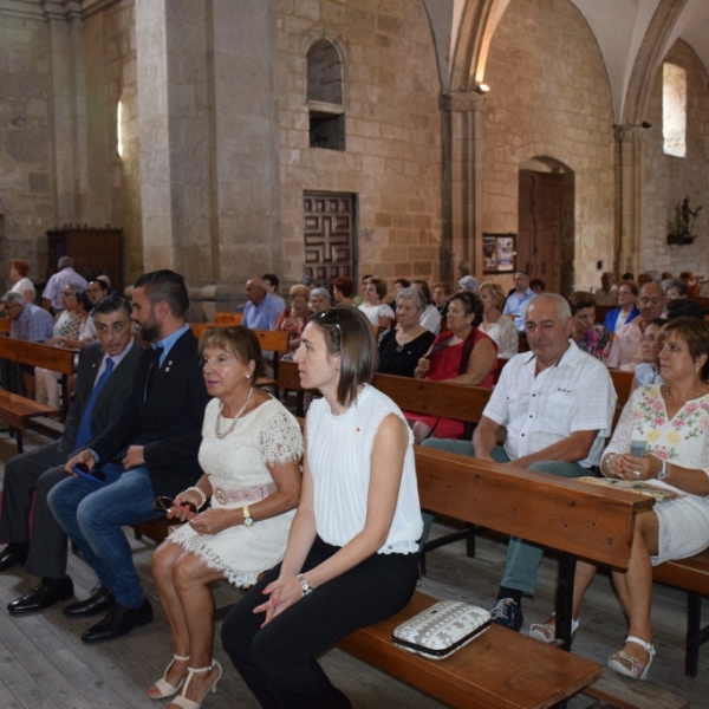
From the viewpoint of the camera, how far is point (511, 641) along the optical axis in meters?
2.35

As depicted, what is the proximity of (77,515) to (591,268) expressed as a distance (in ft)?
48.6

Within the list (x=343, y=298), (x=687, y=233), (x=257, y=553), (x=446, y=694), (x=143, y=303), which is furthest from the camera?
(x=687, y=233)

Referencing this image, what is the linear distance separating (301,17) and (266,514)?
9.79 metres

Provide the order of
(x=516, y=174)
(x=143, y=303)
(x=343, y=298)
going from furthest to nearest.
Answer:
(x=516, y=174), (x=343, y=298), (x=143, y=303)

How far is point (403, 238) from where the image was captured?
42.5 feet

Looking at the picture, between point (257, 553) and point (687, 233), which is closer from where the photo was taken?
point (257, 553)

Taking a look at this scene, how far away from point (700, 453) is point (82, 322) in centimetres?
639

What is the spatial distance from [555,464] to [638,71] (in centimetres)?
1515

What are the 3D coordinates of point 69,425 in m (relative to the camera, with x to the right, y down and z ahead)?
(-1.42, 0.36, 4.07)

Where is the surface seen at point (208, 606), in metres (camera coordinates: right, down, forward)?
(-0.51, 0.88, 2.84)

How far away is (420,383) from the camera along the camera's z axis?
181 inches

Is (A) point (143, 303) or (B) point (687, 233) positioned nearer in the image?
(A) point (143, 303)

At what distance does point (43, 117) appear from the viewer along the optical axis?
534 inches

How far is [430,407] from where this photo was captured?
4559 mm

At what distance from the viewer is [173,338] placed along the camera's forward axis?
3.57 meters

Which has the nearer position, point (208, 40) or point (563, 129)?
point (208, 40)

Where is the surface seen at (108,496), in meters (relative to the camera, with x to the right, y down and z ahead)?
(-1.02, 0.59, 3.39)

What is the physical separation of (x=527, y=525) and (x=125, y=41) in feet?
40.4

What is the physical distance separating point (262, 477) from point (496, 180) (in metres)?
12.1

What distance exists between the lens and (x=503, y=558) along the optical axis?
4152 millimetres

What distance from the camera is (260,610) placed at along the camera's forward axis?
7.91 ft

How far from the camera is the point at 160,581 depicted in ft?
9.60
